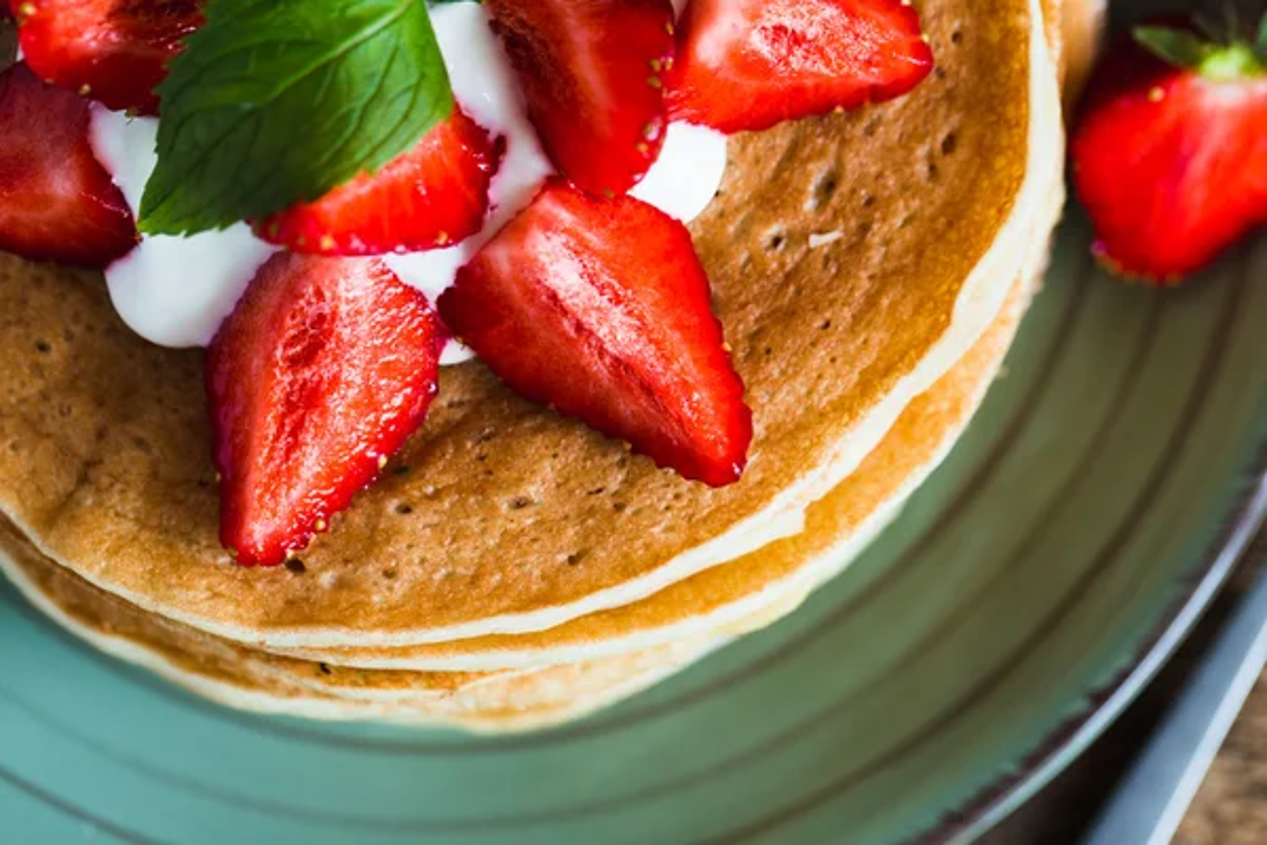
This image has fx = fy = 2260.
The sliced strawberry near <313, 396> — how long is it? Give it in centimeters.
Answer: 3.5 centimeters
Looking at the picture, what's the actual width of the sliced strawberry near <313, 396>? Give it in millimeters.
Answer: 23 millimeters
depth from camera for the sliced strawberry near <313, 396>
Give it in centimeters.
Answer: 23.9 centimeters
